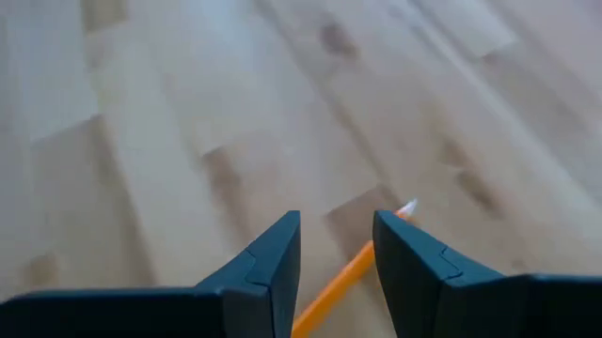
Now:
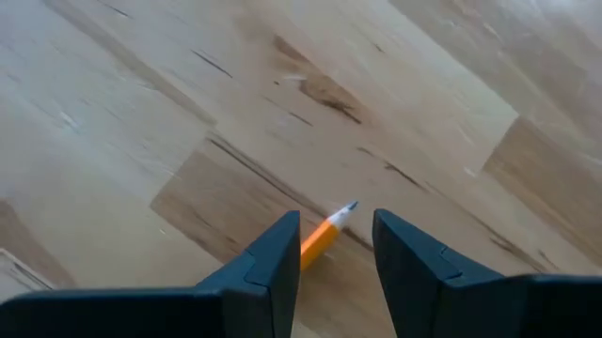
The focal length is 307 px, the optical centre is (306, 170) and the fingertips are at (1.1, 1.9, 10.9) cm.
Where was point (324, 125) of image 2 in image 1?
[469, 210]
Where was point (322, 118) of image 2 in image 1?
[468, 205]
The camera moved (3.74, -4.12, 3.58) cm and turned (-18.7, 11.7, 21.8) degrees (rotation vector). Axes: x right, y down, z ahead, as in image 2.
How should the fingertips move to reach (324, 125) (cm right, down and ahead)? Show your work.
In image 1: (469, 210)
Lens distortion: small
Corrected for the turn = (469, 210) rotated by (18.7, -11.7, -21.8) degrees = (386, 62)
Parallax in y = 62 - 125 = -63 px
Pixels from centre = 62 - 170 = -108 px
Depth = (focal length · move down - pixels from centre · move ahead) / parallax = (307 · (-4.12) - (-108) · 3.58) / (-63) = (-1264.84 - (-386.64)) / (-63) = -878.2 / (-63) = 13.9 cm
Right of the camera = (x - centre x) · depth / focal length = (324 - 306) · 13.9 / 307 = 0.8 cm
Down from the camera = (y - centre y) · depth / focal length = (125 - 170) · 13.9 / 307 = -2.0 cm
From the fingertips = (right, down, depth) - fingertips = (0.8, -2.0, 13.9) - (1.1, 1.9, 10.9) = (-0.3, -3.9, 3.0) cm
If I closed now, would that point be between the fingertips? no
